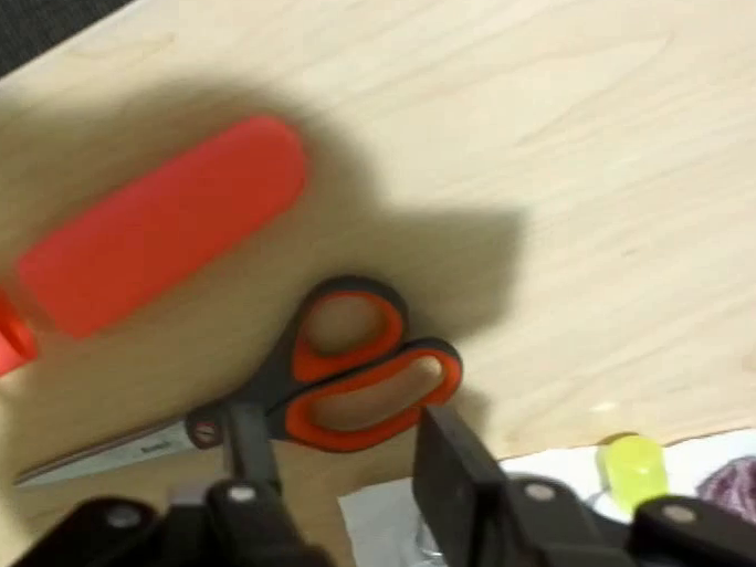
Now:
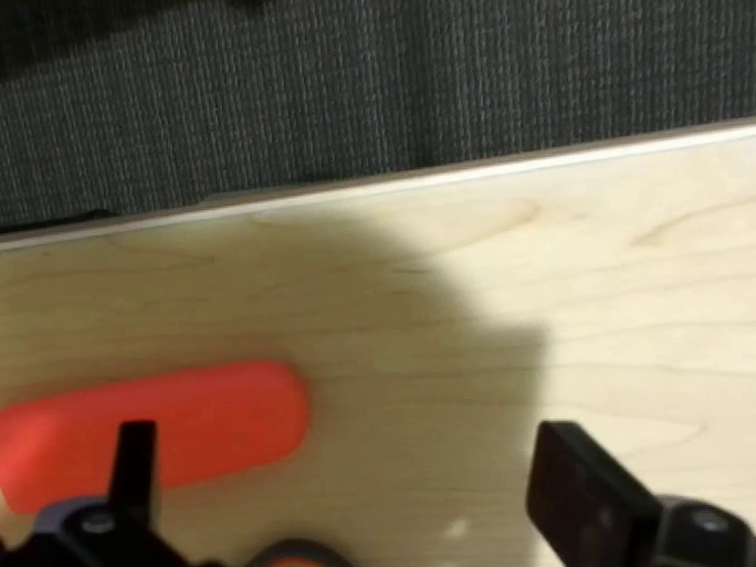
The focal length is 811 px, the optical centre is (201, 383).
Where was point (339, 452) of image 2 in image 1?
[344, 184]
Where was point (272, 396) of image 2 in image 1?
[266, 144]
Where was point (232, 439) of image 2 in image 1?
[243, 198]
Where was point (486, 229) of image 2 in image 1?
out of view
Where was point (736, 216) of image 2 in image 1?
out of view
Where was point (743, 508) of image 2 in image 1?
[729, 105]
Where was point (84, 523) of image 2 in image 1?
on the gripper
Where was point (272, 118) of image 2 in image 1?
out of view
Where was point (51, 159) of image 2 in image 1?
out of view
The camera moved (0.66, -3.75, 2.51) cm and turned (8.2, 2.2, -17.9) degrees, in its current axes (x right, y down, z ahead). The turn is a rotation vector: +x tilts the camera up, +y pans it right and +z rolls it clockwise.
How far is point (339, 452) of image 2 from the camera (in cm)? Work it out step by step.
Match in image 1: (344, 184)
Lens distortion: small
With the camera's turn undone = (344, 184) rotated by (-8.2, -2.2, 17.9) degrees = (345, 350)
Parallax in y = 350 - 452 = -102 px
Pixels from centre = 350 - 383 = -33 px
Depth = (focal length · move down - pixels from centre · move ahead) / parallax = (811 · (-3.75) - (-33) · 2.51) / (-102) = (-3041.25 - (-82.83)) / (-102) = -2958.42 / (-102) = 29.0 cm
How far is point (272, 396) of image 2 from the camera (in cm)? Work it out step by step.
Match in image 1: (266, 144)
Lens distortion: small
With the camera's turn undone = (266, 144) rotated by (-8.2, -2.2, 17.9) degrees = (284, 290)
Parallax in y = 290 - 396 = -106 px
Pixels from centre = 290 - 383 = -93 px
Depth = (focal length · move down - pixels from centre · move ahead) / parallax = (811 · (-3.75) - (-93) · 2.51) / (-106) = (-3041.25 - (-233.43)) / (-106) = -2807.82 / (-106) = 26.5 cm
